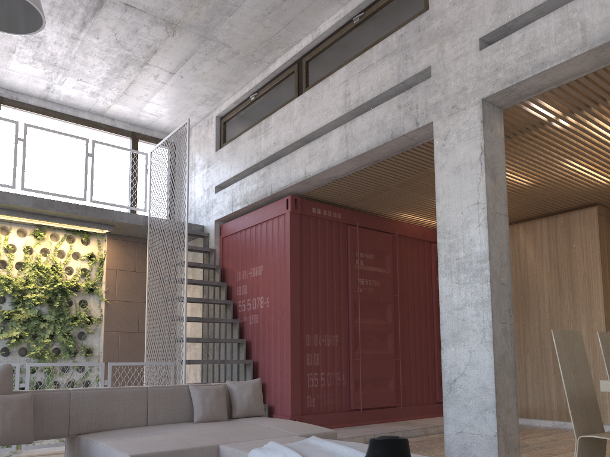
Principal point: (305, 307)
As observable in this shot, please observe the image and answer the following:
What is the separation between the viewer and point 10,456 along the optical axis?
7476 mm

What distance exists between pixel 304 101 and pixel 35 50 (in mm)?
3658

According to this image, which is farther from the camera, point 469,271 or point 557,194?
point 557,194

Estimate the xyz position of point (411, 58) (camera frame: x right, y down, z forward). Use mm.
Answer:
(1060, -2481, 5210)

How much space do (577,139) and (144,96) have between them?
20.2 ft

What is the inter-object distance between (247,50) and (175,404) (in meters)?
4.90

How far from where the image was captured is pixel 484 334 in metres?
4.38

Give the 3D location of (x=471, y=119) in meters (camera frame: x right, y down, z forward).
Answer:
(1.47, -1.66, 4.60)

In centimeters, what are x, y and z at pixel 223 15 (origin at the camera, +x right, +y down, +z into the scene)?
(-98, -349, 623)

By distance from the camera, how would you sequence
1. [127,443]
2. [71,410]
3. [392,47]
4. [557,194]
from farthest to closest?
[557,194] > [392,47] > [71,410] > [127,443]

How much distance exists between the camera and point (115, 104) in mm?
8360

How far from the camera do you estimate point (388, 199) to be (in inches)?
287

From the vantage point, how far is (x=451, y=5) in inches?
191

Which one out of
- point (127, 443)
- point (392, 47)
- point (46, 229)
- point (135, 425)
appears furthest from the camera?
point (46, 229)

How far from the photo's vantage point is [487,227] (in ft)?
14.5

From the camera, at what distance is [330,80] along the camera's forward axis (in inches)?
244

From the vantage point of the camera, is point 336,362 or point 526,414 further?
point 526,414

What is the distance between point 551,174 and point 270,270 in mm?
3747

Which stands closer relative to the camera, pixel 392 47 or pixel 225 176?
pixel 392 47

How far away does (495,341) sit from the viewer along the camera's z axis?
434cm

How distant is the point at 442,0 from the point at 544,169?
2.38 metres

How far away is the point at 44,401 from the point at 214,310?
170 inches

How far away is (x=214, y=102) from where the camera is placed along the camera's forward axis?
8.31m
